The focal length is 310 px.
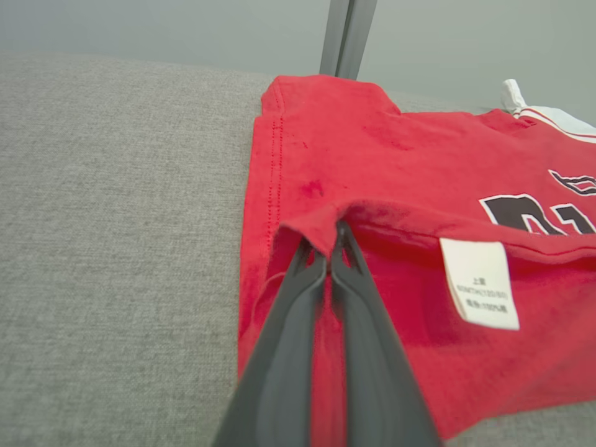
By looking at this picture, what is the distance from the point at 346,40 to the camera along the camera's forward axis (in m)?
0.536

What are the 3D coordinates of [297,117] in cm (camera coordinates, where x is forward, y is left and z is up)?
(20.1, 0.0, 7.2)

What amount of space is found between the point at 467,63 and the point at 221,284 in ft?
2.183

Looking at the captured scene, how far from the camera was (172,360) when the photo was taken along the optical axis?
0.109 meters

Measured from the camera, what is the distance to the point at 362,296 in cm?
7.3

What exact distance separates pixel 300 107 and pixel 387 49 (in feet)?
1.466

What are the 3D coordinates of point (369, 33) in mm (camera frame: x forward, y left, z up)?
(521, -130, 345)

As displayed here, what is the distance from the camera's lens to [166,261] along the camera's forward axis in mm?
133

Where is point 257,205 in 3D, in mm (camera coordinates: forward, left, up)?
(154, 20, 10)

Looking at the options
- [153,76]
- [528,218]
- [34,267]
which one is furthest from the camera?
[153,76]

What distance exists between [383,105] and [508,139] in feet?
0.346

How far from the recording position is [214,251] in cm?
13.9

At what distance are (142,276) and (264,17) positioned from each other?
0.521m

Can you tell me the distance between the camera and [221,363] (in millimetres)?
110

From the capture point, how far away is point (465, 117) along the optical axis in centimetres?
24.7

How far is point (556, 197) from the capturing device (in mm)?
191

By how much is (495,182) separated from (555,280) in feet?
0.252

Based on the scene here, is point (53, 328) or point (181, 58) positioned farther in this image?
point (181, 58)

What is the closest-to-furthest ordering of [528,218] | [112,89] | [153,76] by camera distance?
1. [528,218]
2. [112,89]
3. [153,76]

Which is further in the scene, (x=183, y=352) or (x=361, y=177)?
(x=361, y=177)

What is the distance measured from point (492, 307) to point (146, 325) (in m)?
0.122

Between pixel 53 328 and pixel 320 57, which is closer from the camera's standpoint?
pixel 53 328

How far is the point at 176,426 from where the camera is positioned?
0.097 m
